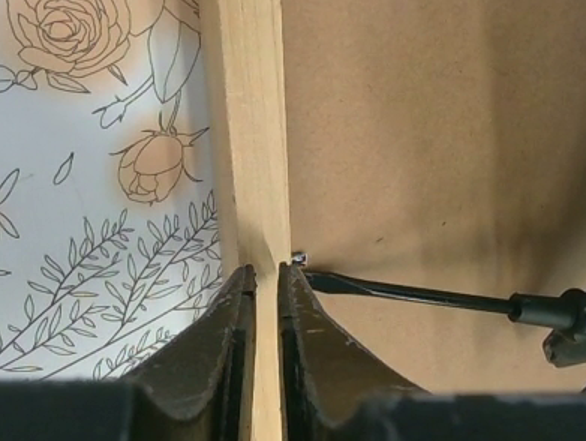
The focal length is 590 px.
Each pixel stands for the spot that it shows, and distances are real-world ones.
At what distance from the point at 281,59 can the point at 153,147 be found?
39 mm

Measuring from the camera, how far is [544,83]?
7.36 inches

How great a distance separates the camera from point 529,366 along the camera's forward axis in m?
0.232

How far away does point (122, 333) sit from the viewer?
6.33 inches

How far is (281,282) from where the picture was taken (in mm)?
131

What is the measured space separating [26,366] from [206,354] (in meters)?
0.087

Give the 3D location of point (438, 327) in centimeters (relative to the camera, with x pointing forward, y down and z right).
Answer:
(20.5, 3.7, 5.0)

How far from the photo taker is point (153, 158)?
14.8 centimetres

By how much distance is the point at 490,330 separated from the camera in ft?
0.711

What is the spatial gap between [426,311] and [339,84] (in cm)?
8.6

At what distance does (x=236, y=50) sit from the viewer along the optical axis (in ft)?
0.446

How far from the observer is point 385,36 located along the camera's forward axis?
16.0 centimetres

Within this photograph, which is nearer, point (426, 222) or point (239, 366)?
point (239, 366)

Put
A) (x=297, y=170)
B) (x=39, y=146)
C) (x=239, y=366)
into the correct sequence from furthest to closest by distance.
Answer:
1. (x=297, y=170)
2. (x=39, y=146)
3. (x=239, y=366)

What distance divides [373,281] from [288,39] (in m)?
0.079

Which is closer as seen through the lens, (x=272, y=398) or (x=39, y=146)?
(x=39, y=146)

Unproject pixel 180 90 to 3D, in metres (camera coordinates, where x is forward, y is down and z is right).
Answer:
(0.145, -0.032, -0.028)

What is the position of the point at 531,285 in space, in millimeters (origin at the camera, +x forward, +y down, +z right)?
(216, 24, 86)

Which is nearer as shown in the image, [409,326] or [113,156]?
[113,156]

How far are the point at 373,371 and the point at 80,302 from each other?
9.6cm

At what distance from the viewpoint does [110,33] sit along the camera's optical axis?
0.133 meters

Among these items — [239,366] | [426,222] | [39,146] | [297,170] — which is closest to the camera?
[239,366]

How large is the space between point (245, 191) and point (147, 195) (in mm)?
26
